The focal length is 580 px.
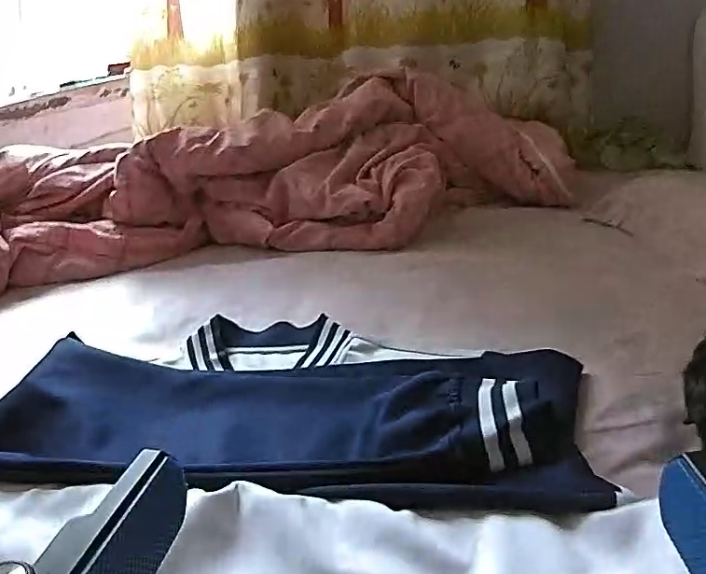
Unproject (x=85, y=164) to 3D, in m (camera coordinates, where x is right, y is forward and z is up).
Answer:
(-0.523, 1.003, 0.233)

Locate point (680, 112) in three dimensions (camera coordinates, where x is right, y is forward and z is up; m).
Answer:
(0.878, 1.317, 0.482)

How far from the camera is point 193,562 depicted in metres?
0.284

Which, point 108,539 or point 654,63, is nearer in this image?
point 108,539

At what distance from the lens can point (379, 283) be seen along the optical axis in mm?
747

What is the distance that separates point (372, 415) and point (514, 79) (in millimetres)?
1005

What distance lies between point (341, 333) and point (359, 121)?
553 millimetres

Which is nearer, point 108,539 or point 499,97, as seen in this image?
point 108,539

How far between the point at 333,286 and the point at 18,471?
0.471m

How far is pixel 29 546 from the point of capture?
301 millimetres

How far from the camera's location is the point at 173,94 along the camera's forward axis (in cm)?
137.2

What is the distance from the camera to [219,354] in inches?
23.23

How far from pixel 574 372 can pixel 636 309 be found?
17.9 centimetres

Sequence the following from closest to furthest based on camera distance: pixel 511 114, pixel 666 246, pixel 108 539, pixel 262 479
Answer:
pixel 108 539 < pixel 262 479 < pixel 666 246 < pixel 511 114

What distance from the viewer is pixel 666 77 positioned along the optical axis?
129.1cm

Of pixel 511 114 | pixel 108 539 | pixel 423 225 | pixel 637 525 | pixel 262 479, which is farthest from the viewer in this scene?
pixel 511 114

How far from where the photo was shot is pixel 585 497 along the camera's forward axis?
0.956 ft

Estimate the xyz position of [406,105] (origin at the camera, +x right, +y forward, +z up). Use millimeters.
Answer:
(99, 1074, 353)

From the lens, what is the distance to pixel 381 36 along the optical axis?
1.256 m

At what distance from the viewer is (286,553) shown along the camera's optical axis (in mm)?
297

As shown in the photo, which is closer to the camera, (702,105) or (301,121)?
(301,121)

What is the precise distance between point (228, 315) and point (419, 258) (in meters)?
0.286

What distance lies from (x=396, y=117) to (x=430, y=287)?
0.480 metres
